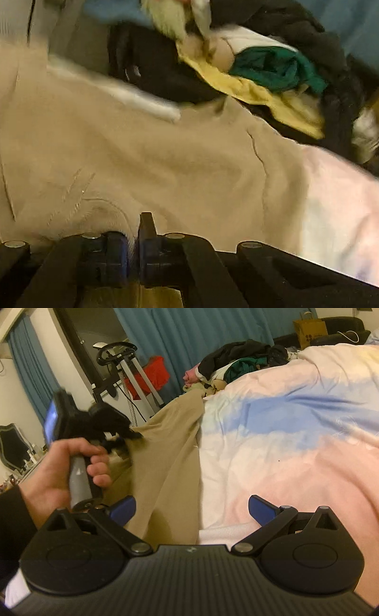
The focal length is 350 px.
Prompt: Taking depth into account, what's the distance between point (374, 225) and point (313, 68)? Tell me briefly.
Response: Around 70.5 centimeters, point to point.

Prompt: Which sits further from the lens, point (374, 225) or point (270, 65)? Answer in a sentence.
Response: The farther one is point (270, 65).

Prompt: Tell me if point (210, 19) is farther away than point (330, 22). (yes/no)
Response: No

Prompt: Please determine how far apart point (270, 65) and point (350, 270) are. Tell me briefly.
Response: Approximately 73.6 centimeters.

